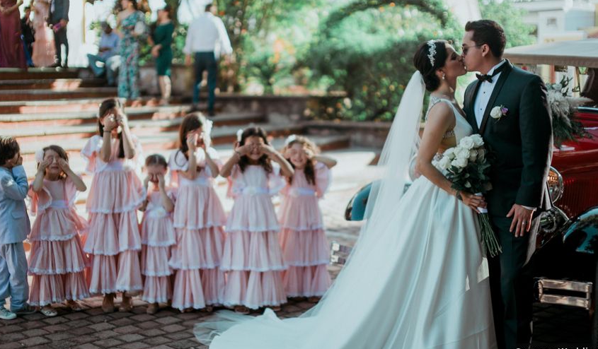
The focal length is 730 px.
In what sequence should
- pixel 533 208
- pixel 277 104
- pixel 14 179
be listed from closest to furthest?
pixel 533 208 → pixel 14 179 → pixel 277 104

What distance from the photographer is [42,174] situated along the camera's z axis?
18.1 feet

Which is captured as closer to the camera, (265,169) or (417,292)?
(417,292)

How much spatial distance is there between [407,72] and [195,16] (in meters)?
5.17

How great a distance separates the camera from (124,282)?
571 centimetres

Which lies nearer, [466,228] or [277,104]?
[466,228]

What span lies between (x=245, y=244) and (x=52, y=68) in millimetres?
6437

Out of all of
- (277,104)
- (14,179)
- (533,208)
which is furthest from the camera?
(277,104)

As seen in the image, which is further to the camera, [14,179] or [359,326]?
[14,179]

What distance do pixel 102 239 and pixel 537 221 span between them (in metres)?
3.35

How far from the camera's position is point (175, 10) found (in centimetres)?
1582

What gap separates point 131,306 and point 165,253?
513mm

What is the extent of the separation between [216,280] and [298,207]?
0.96 metres

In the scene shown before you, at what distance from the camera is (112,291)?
5.73m

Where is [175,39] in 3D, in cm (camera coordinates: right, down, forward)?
(-280, -306, 1644)

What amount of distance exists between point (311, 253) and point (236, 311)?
87 cm

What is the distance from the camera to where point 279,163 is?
6068mm

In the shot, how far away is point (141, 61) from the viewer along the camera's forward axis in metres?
14.6

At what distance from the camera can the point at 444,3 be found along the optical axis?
46.1 ft

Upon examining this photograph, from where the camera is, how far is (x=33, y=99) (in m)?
10.5

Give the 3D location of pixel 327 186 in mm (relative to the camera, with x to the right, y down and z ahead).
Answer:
(246, 102, 6377)

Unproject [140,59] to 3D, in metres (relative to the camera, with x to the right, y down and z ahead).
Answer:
(-3.19, -2.31, 14.65)

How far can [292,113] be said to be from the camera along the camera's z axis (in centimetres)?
1471
